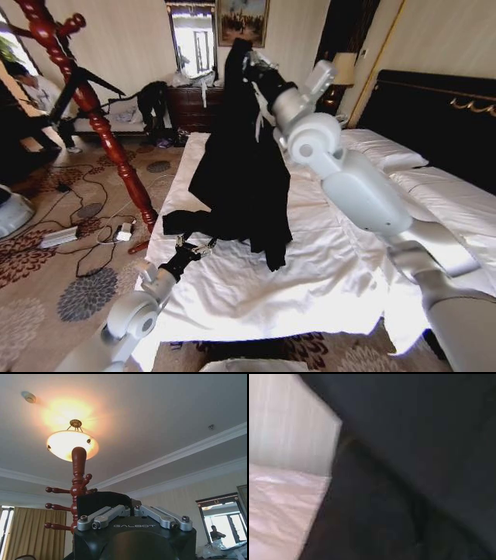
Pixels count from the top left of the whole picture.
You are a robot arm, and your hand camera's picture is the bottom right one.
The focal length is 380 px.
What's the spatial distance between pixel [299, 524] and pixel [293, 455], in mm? around 2908 millimetres
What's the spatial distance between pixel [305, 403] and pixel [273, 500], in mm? around 2708 millimetres
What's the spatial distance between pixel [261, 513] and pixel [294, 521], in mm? around 93 millimetres
